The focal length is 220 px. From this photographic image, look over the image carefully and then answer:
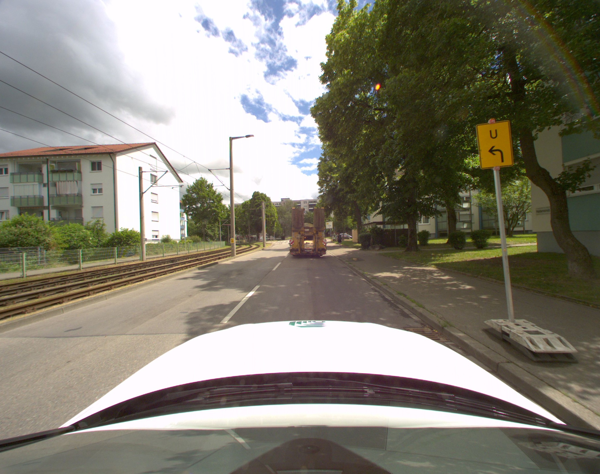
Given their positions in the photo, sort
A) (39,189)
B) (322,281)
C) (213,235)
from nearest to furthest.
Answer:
(322,281), (39,189), (213,235)

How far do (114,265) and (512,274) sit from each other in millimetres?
20575

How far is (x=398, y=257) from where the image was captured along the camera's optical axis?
12441mm

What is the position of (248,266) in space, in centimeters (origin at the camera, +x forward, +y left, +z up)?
(1178, 291, -159)

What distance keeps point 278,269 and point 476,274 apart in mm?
7321

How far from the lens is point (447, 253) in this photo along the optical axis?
1167 cm

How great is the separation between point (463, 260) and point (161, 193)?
128 feet

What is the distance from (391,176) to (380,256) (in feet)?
22.5

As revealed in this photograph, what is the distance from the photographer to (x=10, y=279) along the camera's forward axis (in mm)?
9746

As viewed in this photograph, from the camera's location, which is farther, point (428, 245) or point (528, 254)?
point (428, 245)

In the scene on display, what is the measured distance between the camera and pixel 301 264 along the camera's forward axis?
12244 mm

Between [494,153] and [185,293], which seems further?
[185,293]

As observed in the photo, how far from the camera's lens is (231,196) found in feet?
58.9

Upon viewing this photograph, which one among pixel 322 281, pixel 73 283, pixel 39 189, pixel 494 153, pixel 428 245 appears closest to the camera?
pixel 494 153

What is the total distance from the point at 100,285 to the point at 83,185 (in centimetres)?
2697

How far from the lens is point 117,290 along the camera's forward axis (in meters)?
6.92

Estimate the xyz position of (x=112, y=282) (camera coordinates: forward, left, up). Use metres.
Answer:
(9.14, 7.80, -1.86)

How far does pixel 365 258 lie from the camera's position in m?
13.3

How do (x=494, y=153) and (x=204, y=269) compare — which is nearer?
(x=494, y=153)

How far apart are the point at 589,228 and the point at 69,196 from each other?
139ft

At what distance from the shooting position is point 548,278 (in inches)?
220

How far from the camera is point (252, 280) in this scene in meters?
7.93

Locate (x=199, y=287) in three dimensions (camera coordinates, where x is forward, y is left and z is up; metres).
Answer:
(6.96, 3.25, -1.59)
